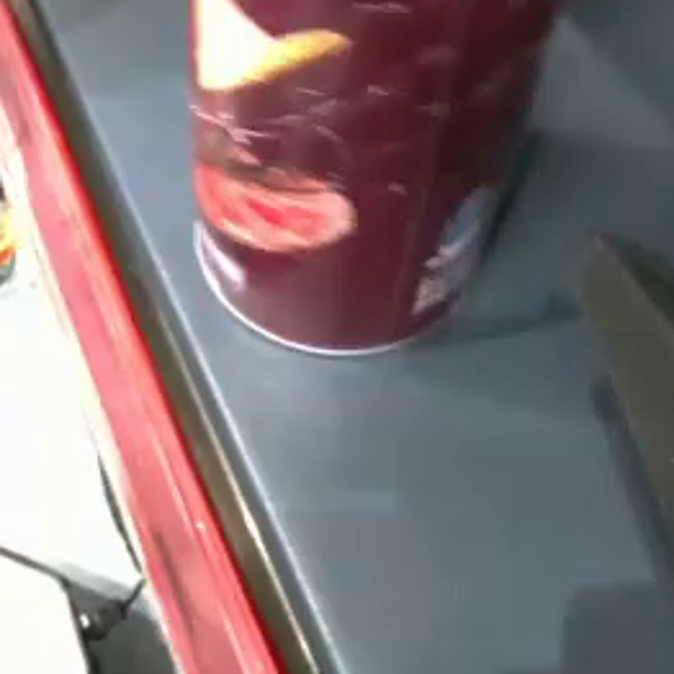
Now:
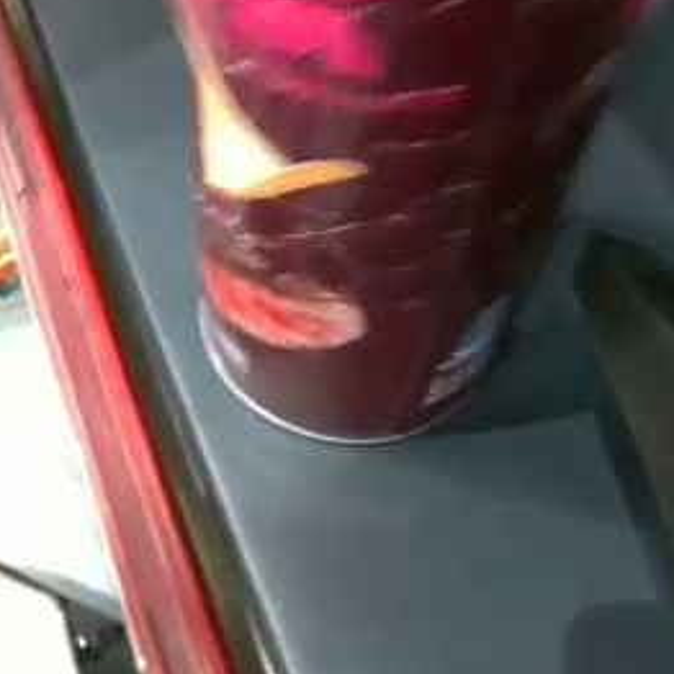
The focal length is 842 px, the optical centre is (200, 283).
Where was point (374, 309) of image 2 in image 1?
[361, 198]
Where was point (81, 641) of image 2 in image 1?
[84, 621]
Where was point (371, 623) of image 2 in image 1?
[372, 523]
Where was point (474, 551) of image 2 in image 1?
[468, 453]
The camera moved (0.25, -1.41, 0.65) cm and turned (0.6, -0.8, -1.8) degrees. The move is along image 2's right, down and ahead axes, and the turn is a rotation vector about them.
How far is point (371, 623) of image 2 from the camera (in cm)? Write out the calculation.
Match in image 1: (372, 523)
Lens distortion: small
With the camera's turn undone = (372, 523) rotated by (-0.6, 0.8, 1.8) degrees = (377, 539)
Parallax in y = 539 − 623 = -84 px
Pixels from centre = 539 − 283 = 256 px
Depth = (focal length × move down − pixels from centre × move ahead) / parallax = (842 × (-1.41) − 256 × 0.65) / (-84) = (-1187.22 − 166.4) / (-84) = -1353.62 / (-84) = 16.1 cm
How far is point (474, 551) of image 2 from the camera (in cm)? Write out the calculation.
Match in image 1: (468, 453)
Lens distortion: small
With the camera's turn undone = (468, 453) rotated by (-0.6, 0.8, 1.8) degrees = (476, 472)
Parallax in y = 472 − 551 = -79 px
Pixels from centre = 472 − 283 = 189 px
Depth = (focal length × move down − pixels from centre × move ahead) / parallax = (842 × (-1.41) − 189 × 0.65) / (-79) = (-1187.22 − 122.85) / (-79) = -1310.07 / (-79) = 16.6 cm
